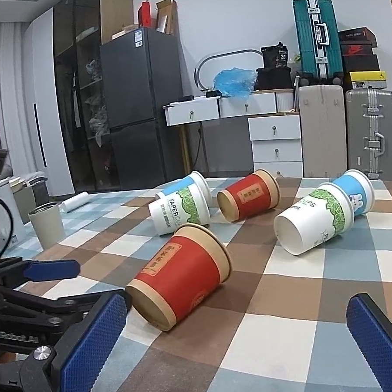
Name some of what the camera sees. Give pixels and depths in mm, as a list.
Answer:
- cream tumbler (46,224): 614 mm

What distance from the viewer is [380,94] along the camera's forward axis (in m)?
1.324

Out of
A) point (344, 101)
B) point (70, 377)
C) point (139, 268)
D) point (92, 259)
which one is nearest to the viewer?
point (70, 377)

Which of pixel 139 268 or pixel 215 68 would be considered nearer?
pixel 139 268

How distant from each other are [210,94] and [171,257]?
2094mm

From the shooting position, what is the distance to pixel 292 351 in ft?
0.586

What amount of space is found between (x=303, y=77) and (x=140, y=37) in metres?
1.500

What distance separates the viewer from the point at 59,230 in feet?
2.113

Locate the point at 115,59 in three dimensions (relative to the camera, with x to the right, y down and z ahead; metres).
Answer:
(-0.843, -1.369, 2.353)

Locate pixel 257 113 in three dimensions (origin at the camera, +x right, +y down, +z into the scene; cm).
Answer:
(45.2, -64.2, 196.3)

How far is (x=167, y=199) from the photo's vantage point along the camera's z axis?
441 millimetres

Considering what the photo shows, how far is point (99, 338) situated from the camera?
0.284ft

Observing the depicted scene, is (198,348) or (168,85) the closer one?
(198,348)

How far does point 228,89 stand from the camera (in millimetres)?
2020

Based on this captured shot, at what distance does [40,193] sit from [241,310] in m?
1.915

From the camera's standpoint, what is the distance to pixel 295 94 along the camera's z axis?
1.791 metres

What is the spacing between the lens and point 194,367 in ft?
0.603

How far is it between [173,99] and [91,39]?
124.1cm
